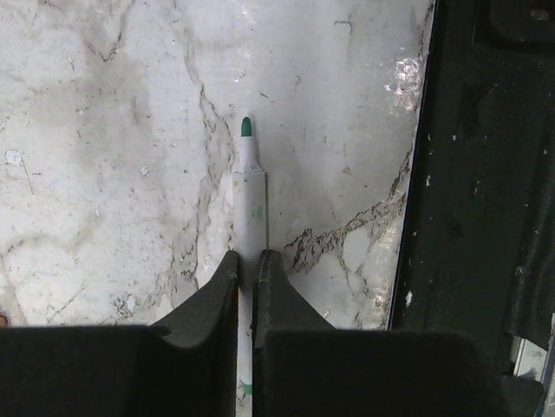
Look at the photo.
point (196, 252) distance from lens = 15.6 centimeters.
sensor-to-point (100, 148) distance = 15.1 centimeters.
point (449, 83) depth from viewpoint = 13.4 centimeters.
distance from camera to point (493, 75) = 13.2 centimeters.
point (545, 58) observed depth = 12.9 centimeters.
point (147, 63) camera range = 14.3 centimeters.
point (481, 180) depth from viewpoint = 13.9 centimeters.
